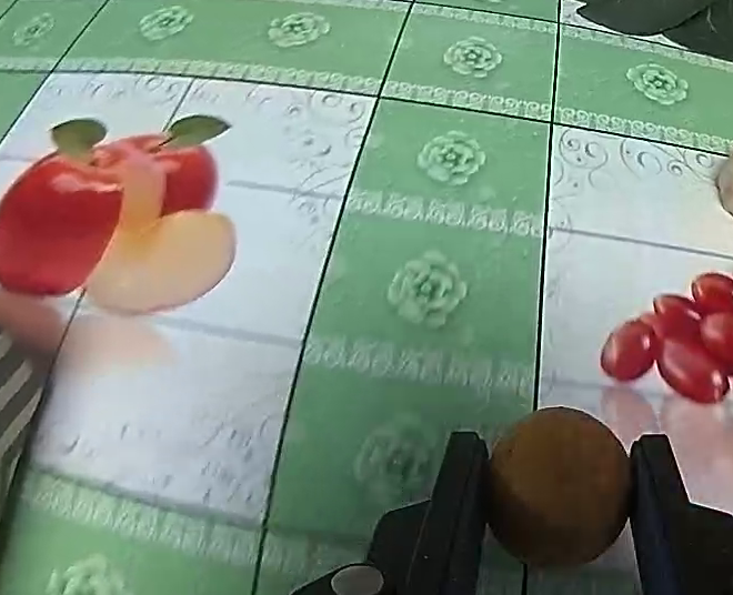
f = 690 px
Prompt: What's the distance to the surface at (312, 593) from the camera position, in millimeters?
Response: About 81 millimeters

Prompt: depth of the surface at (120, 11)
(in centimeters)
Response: About 26.5 centimeters

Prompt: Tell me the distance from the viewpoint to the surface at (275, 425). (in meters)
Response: About 0.162 meters

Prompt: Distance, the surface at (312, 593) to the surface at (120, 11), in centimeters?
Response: About 26.2 centimeters

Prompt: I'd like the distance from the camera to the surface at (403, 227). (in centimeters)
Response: About 19.3 centimeters

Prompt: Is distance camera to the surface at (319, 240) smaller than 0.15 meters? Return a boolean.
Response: False

